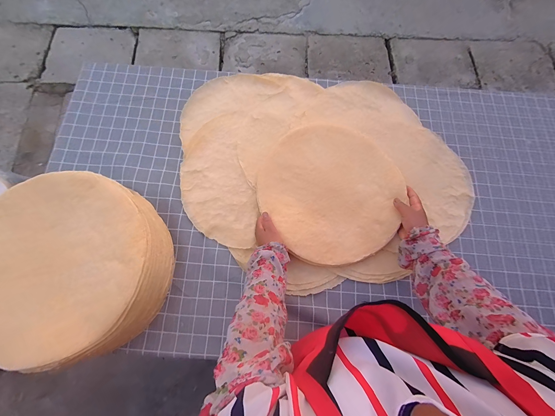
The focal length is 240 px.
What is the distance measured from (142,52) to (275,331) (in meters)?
2.03

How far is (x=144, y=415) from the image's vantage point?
1.11 meters

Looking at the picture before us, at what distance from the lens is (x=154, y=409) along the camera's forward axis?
3.667 feet

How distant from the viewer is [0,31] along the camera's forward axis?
1744 millimetres

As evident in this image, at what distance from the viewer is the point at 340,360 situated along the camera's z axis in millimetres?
272

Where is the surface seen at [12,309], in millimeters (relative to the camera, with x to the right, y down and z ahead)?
(-483, 185, 447)

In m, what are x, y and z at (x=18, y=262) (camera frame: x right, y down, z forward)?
(-0.502, 0.105, 0.474)

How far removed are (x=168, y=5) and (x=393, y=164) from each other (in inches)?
83.93

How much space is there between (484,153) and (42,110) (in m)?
2.29

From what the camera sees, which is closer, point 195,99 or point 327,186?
point 327,186

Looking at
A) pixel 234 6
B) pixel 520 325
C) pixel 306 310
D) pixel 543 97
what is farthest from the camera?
pixel 234 6

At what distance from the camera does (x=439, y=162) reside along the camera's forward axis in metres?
0.70

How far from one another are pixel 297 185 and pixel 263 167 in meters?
0.10

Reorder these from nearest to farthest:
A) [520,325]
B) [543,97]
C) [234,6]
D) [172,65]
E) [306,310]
[520,325]
[306,310]
[543,97]
[172,65]
[234,6]

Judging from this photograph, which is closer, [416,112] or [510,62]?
[416,112]

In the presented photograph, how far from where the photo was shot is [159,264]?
0.53 metres

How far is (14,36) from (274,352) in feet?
8.98

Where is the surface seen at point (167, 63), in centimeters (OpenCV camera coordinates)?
(-74.4, -98.1, 165.9)

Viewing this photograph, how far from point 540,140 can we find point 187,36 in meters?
2.02

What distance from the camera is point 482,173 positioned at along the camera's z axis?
69.7 cm

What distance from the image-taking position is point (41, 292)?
46.0 centimetres

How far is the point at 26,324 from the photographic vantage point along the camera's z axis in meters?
0.44

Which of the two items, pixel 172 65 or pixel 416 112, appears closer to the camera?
pixel 416 112
